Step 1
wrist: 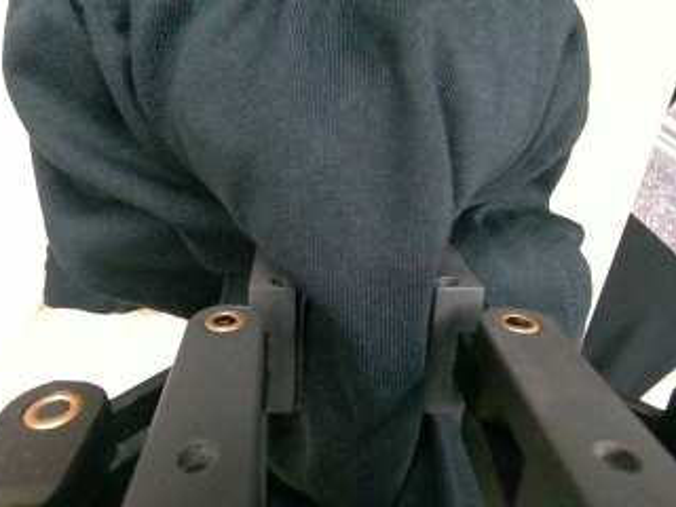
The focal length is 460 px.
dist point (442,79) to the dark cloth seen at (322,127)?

It's about 2.3 cm.

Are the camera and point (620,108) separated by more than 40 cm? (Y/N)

N

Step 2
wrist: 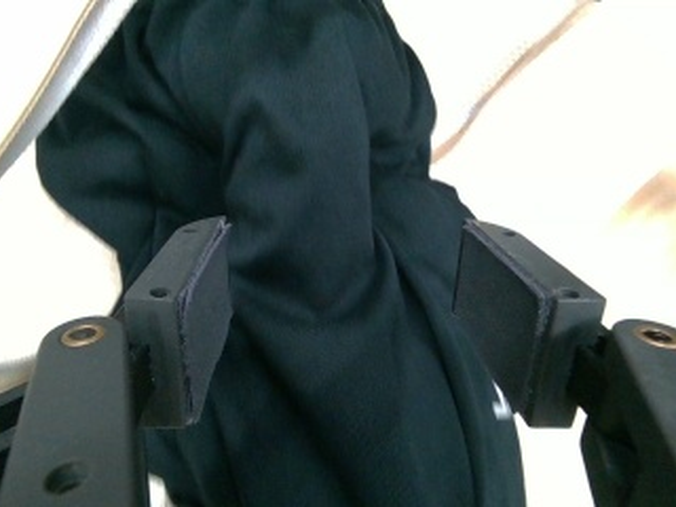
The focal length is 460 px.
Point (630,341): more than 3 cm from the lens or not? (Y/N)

Y

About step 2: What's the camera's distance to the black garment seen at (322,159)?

The black garment seen at (322,159) sits about 10.4 cm away.

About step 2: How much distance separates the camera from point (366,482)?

Roughly 9.1 cm from the viewpoint.

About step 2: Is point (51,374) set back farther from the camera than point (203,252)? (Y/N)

N

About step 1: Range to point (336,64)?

Close to 7.7 cm.

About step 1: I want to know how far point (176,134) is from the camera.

The depth is 8.6 cm.

